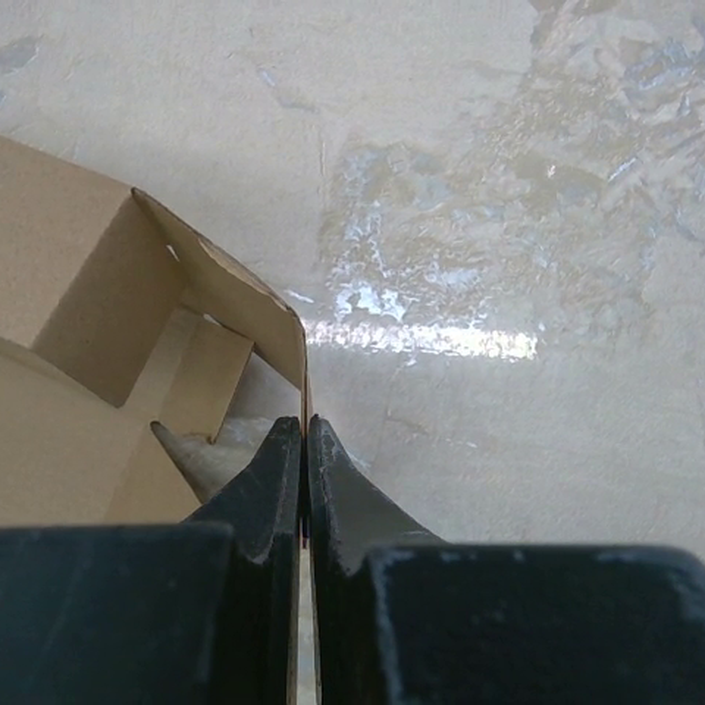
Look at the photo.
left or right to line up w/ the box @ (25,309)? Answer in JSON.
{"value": "left"}
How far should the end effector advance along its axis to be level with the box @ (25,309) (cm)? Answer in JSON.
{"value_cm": 1.4}
